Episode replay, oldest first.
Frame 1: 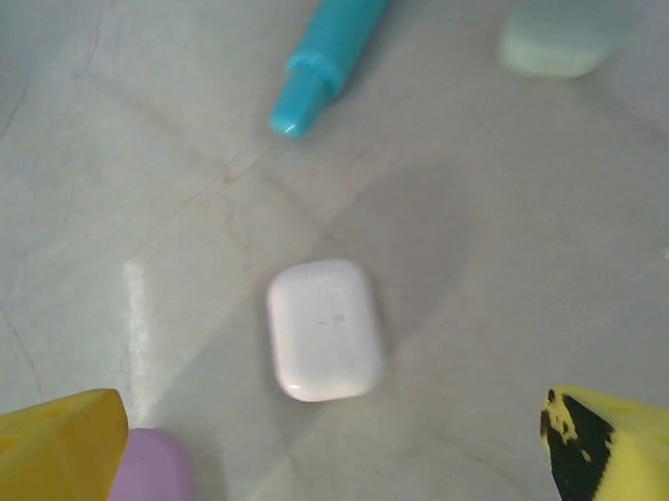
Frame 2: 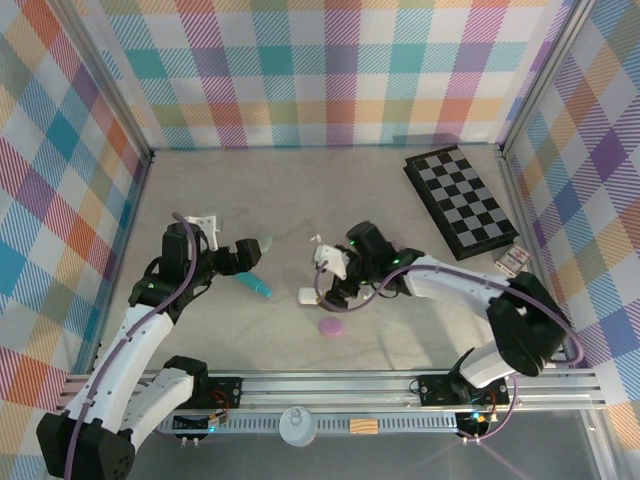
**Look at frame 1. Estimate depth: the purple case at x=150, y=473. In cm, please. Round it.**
approx. 16 centimeters

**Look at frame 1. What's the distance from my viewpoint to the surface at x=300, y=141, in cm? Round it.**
approx. 23 centimeters

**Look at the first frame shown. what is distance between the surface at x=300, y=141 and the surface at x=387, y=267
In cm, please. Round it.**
approx. 8 centimeters

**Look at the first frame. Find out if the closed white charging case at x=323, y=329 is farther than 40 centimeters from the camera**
no

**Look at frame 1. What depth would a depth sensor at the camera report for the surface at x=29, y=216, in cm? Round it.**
approx. 22 centimeters

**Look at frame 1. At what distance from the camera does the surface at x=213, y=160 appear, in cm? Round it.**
approx. 23 centimeters

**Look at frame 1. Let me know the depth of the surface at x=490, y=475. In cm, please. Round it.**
approx. 17 centimeters

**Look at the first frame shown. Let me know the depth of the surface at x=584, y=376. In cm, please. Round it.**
approx. 19 centimeters

